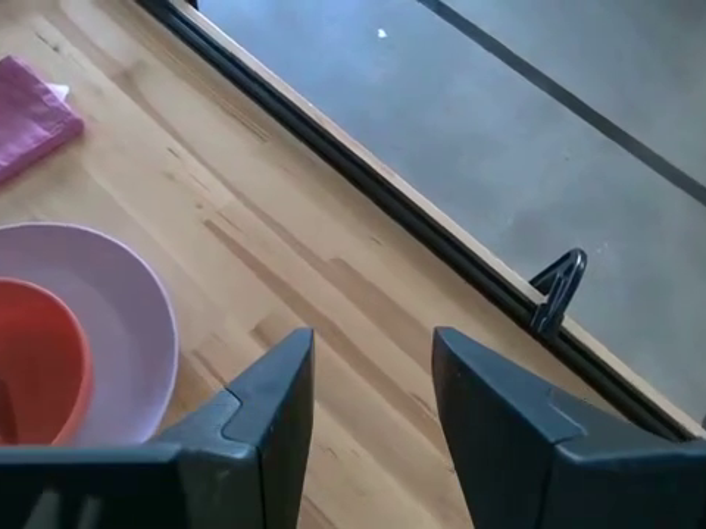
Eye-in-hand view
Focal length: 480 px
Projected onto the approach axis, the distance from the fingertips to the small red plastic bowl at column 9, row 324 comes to 24.2 cm.
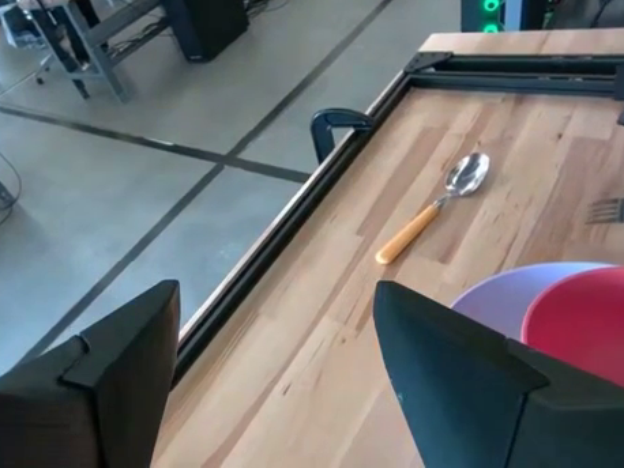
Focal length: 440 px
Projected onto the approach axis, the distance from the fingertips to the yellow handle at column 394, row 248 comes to 36.2 cm.
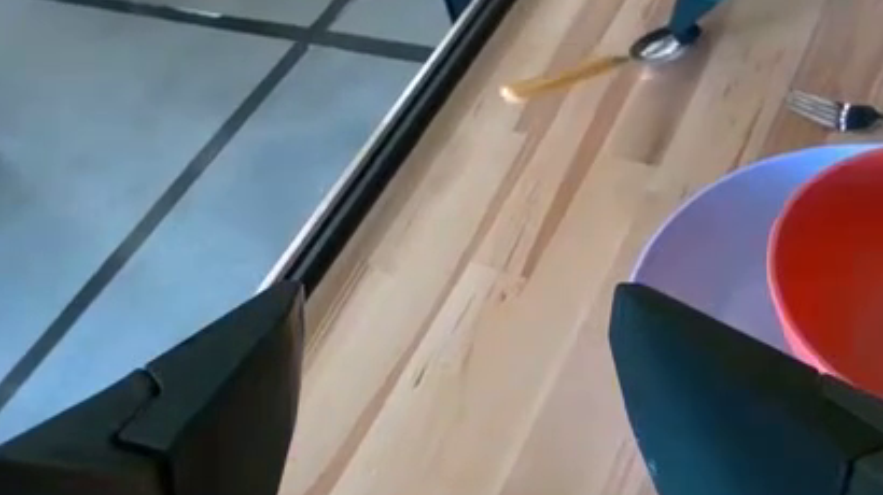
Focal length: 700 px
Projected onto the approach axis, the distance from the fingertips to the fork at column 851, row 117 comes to 33.9 cm.
